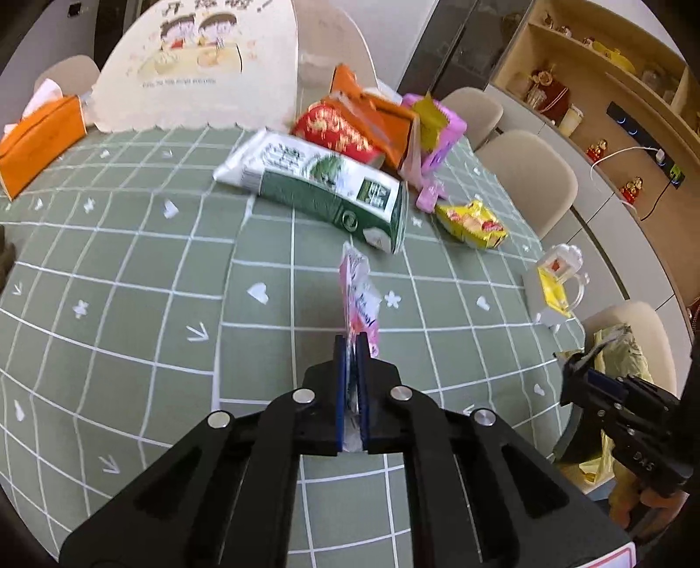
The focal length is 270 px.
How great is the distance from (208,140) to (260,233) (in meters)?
0.163

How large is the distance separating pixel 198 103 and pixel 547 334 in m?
0.517

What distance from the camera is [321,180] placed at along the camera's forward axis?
8.35 inches

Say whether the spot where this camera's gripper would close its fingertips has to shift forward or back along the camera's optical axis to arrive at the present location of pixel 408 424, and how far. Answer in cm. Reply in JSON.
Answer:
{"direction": "back", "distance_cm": 6.5}

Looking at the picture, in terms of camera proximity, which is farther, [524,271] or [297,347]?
[524,271]

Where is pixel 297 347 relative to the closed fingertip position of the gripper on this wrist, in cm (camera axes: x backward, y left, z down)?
(-2.8, 3.0, 0.6)

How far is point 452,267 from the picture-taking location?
0.802ft

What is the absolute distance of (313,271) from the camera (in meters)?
0.193

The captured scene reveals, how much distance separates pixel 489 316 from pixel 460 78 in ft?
5.110

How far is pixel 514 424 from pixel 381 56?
213.3 cm

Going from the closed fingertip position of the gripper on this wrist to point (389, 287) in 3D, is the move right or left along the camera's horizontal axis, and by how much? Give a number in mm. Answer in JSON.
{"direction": "right", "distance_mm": 32}

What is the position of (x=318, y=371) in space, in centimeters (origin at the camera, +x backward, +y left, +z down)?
(-9.1, 1.0, 3.3)

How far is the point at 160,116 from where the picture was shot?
0.241 meters

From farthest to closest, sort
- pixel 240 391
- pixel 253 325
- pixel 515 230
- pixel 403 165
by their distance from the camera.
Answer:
pixel 515 230 → pixel 403 165 → pixel 253 325 → pixel 240 391

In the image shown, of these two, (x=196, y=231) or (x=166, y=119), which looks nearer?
(x=196, y=231)

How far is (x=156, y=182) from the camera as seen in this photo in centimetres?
19.3

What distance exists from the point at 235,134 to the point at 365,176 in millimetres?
178

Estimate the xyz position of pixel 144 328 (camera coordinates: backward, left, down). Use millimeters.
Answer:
(-129, 125, 31)

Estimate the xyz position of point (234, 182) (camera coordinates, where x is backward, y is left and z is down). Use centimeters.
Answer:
(-20.4, 9.6, -8.3)

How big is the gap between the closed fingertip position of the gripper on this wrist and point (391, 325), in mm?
66

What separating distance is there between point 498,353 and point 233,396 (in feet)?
0.688

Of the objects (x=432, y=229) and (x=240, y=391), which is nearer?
(x=240, y=391)

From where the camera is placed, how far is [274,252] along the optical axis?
19.2cm

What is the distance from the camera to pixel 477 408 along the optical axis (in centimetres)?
16.7

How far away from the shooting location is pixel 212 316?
0.492 ft

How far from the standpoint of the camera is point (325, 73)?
1.303 feet

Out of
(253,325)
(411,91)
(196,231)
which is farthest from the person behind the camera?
(411,91)
